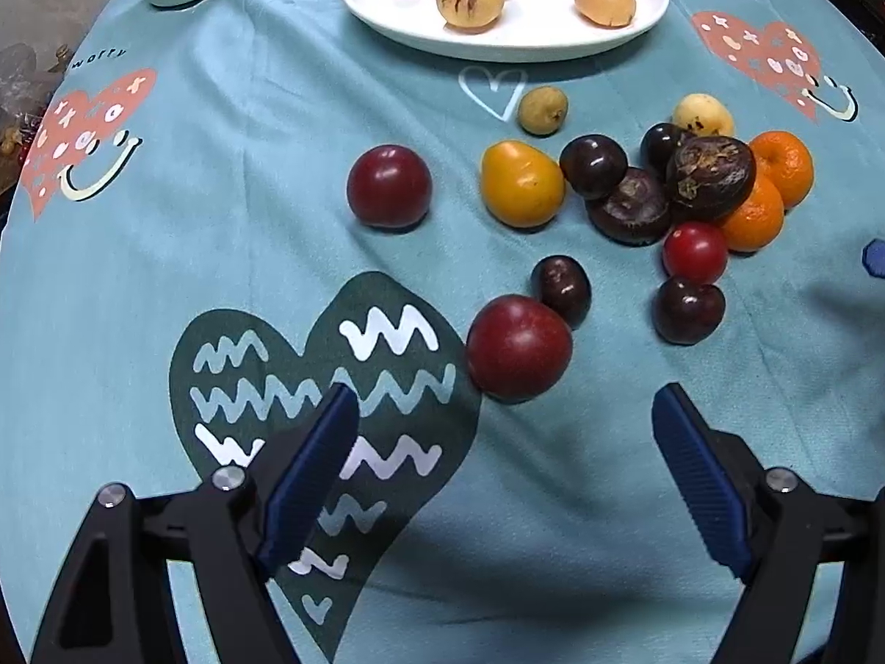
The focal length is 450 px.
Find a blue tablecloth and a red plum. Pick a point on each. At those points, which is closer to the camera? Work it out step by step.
Blue tablecloth: at (247, 131), depth ≈ 22.8 cm
Red plum: at (519, 348), depth ≈ 15.5 cm
Depths: 15.5 < 22.8
Answer: red plum
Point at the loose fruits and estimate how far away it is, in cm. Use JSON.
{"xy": [651, 198], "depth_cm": 20.7}
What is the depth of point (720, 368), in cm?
18.8
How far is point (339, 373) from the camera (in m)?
0.174
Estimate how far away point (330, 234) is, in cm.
19.9
